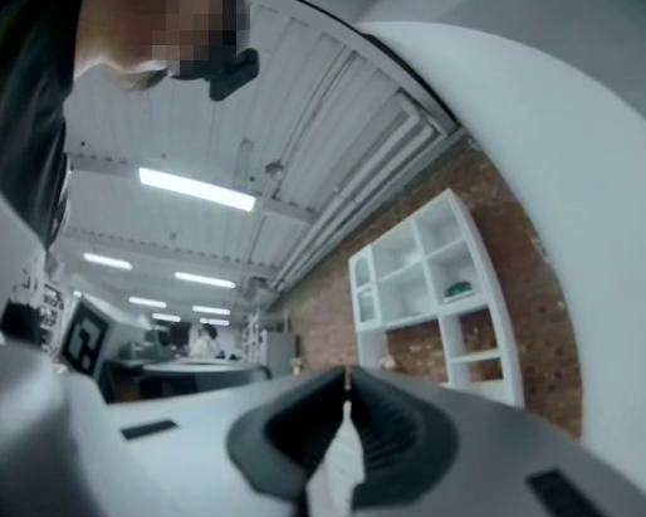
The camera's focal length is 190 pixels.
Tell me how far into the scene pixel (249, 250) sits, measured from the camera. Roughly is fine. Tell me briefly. Close to 3.5 m.
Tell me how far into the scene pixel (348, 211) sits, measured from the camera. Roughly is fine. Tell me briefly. Close to 2.0 m.
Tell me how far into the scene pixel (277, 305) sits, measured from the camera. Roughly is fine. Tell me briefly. Close to 4.8 m.
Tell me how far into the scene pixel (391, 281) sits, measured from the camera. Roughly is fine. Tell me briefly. Close to 1.3 m.
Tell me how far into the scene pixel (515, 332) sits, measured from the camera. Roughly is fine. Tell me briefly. Close to 0.7 m.
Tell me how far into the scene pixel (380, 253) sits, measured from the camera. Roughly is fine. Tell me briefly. Close to 1.5 m.
